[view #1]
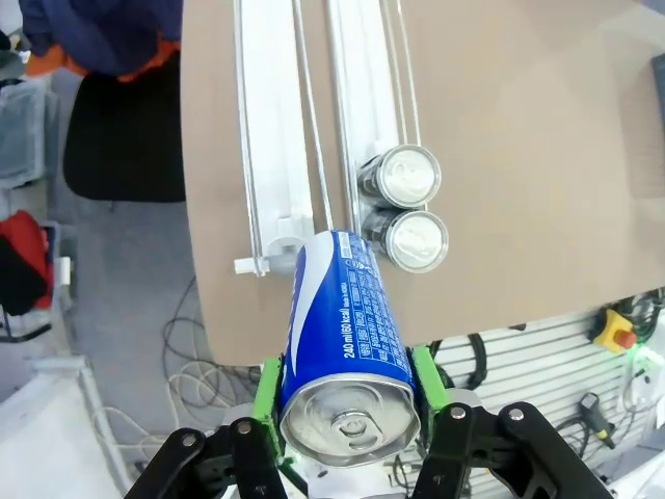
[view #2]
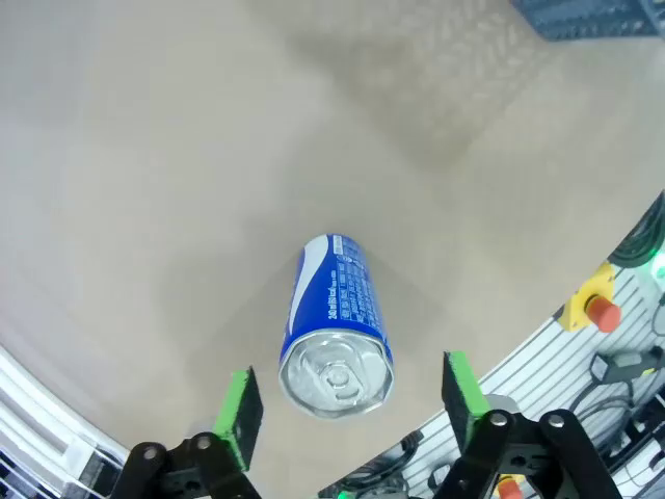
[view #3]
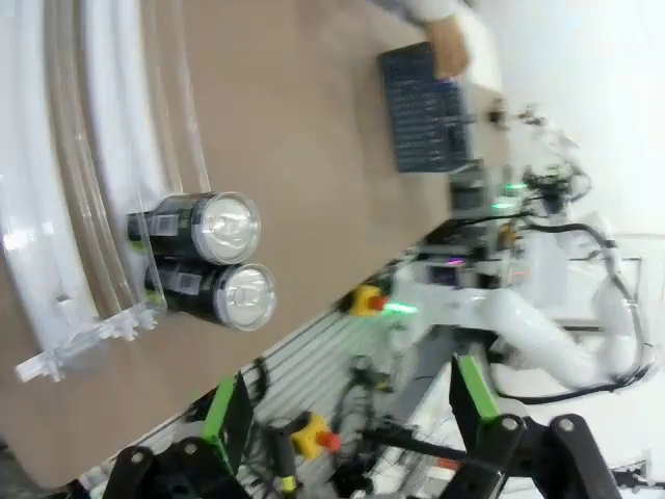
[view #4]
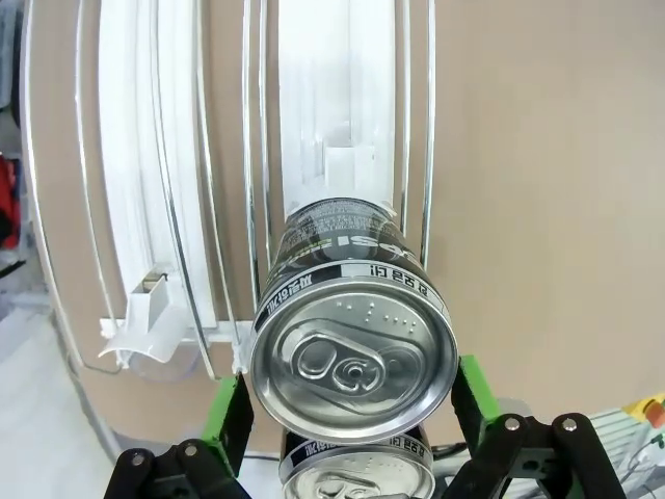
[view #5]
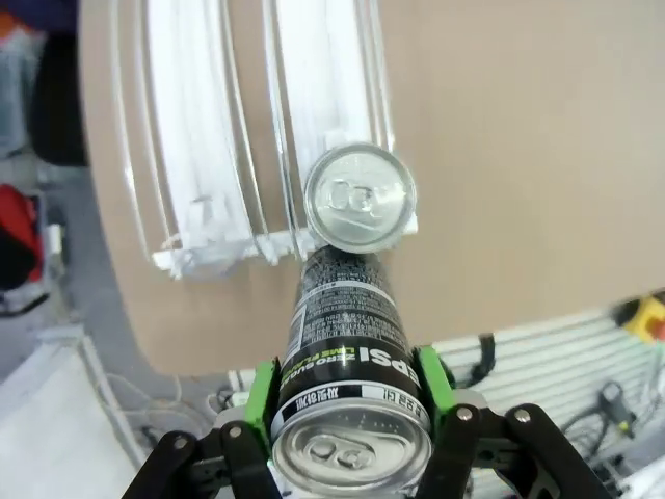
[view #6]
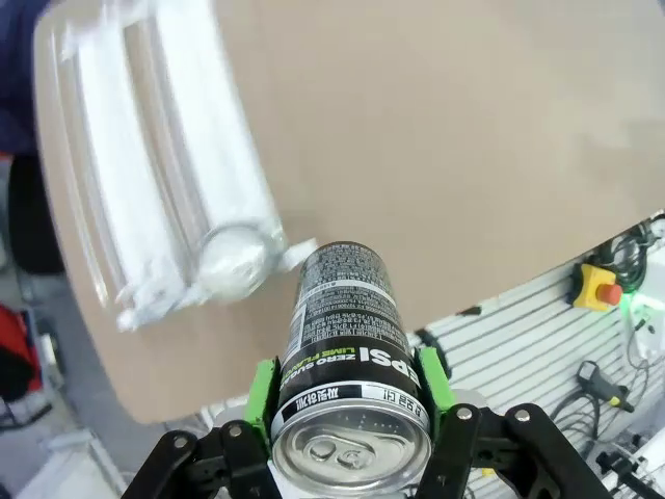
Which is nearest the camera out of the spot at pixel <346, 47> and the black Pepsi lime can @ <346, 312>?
the black Pepsi lime can @ <346, 312>
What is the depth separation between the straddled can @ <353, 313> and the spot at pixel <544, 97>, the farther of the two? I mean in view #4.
~11.4 cm
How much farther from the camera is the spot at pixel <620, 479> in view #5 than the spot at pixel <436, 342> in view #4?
51.4 cm
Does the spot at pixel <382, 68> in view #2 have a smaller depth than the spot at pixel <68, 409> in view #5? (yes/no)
yes
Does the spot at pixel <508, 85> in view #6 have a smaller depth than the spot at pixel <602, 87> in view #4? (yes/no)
no
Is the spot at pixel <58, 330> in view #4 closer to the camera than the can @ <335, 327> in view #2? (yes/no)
no
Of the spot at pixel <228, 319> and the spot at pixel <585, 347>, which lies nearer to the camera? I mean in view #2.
the spot at pixel <228, 319>
